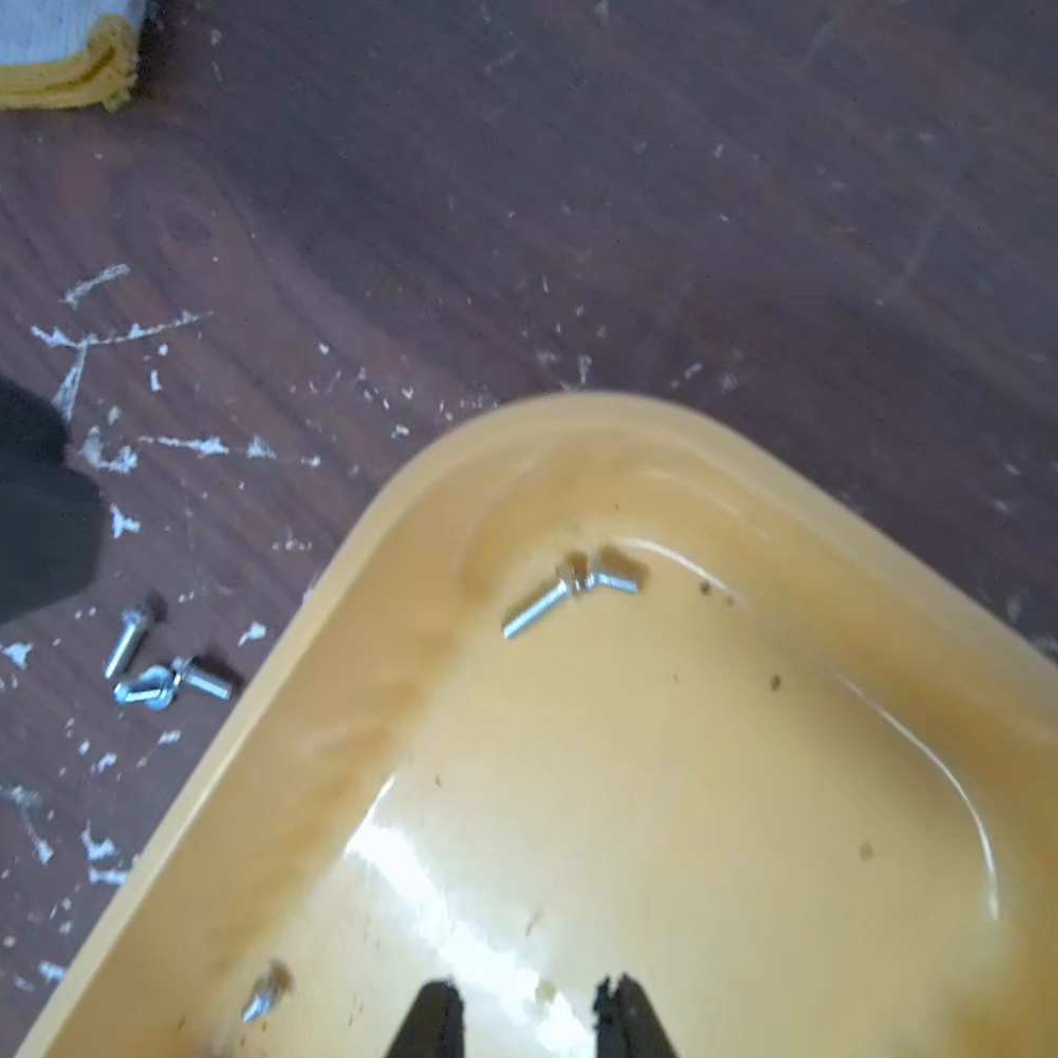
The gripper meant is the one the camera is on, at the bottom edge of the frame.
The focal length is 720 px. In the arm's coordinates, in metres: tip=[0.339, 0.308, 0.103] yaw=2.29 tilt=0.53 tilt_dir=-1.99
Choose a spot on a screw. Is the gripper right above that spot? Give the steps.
Screw: pixel (137, 618)
Spot straight below the gripper: (605, 848)
Gap right in the image ~ -0.139 m
Gap up in the image ~ 0.055 m
Image right, in the arm's axes = (cos(yaw), sin(yaw)) = (cos(2.29), sin(2.29)) = (-0.659, 0.752)
Image up, in the arm's axes = (-sin(yaw), cos(yaw)) = (-0.752, -0.659)
Move = gap right * image right + gap up * image up = -0.139 * (-0.659, 0.752) + 0.055 * (-0.752, -0.659) = (0.050, -0.141) m
New position = tip + move = (0.339, 0.308) + (0.050, -0.141) = (0.389, 0.167) m
Distance to move = sqrt(0.050**2 + (-0.141)**2) = 0.150 m
Lined up (within 0.02 m)? 0.150 >= 0.02, so no
